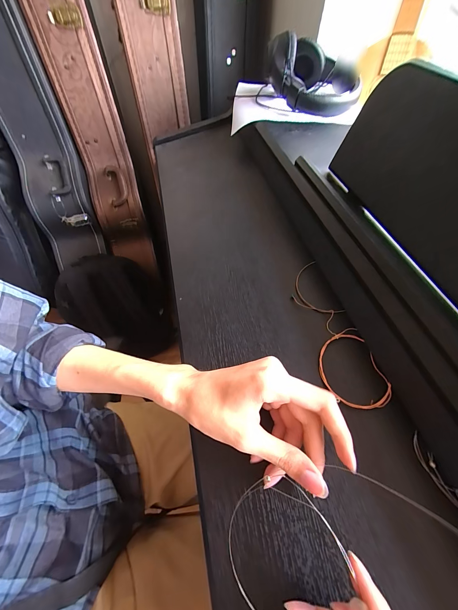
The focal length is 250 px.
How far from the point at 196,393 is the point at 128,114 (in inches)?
48.98

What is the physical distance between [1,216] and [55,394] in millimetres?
838

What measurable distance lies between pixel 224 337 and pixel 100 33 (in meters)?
1.125

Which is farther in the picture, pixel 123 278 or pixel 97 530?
pixel 123 278

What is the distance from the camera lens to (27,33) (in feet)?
2.116

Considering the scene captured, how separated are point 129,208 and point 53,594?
908mm

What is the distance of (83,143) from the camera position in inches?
32.04

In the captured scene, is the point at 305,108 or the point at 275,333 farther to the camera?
the point at 305,108

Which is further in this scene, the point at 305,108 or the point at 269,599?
the point at 305,108

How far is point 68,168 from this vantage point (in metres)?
0.796

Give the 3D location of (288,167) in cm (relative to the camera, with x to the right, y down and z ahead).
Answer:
(9.2, -21.3, 38.5)

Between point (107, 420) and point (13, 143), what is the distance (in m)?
0.888

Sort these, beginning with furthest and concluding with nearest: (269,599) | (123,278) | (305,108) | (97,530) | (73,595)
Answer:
1. (123,278)
2. (305,108)
3. (97,530)
4. (73,595)
5. (269,599)

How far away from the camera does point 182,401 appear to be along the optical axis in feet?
0.699

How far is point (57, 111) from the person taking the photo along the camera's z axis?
74.5 cm

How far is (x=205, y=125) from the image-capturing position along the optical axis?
1.975ft

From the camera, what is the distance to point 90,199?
2.782 feet

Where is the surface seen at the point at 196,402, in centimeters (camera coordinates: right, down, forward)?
(-2.7, 8.0, 20.5)

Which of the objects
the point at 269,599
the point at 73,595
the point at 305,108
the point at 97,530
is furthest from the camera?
the point at 305,108

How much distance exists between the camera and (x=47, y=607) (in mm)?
249

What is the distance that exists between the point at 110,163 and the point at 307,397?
999 millimetres

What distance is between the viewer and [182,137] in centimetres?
60.1

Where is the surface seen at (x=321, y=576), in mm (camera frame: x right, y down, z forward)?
(66, 195, 179)
